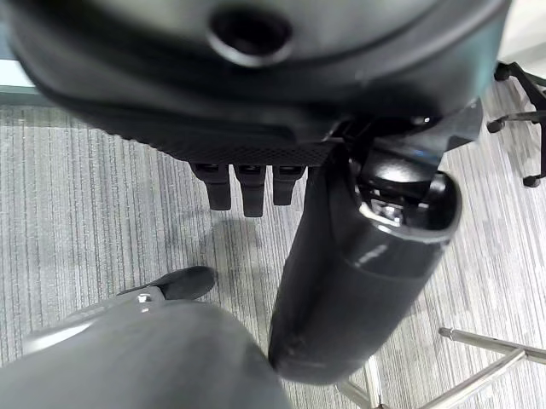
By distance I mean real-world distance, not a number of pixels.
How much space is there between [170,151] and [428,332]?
38.79 inches

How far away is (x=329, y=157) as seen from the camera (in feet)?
0.242

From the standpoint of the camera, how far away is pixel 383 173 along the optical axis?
0.218ft

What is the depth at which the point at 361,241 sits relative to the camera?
64 mm

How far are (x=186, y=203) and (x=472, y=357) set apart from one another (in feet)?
3.408

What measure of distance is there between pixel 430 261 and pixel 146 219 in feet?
2.125

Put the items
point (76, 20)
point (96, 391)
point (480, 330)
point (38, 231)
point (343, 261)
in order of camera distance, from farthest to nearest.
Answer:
point (480, 330), point (38, 231), point (96, 391), point (343, 261), point (76, 20)

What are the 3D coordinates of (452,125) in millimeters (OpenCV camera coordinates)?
(39, -21, 61)

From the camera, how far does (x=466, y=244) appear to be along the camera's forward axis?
97.3 centimetres

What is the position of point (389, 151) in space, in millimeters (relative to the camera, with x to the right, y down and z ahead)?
(26, -16, 64)

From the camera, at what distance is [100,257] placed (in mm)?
563

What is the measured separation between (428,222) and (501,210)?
134.1 centimetres

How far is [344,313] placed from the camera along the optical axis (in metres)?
0.076

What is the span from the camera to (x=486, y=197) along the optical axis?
107.0cm

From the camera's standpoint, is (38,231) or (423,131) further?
(38,231)

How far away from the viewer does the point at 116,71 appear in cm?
4.9

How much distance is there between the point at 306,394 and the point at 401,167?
754mm

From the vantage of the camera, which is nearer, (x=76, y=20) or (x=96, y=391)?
(x=76, y=20)

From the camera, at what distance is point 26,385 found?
141 millimetres

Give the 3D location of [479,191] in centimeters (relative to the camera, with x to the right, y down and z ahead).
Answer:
(78.6, -9.3, 106.0)

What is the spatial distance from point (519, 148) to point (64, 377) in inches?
66.61

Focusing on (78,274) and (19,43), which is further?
(78,274)

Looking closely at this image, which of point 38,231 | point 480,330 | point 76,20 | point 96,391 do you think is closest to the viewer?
point 76,20
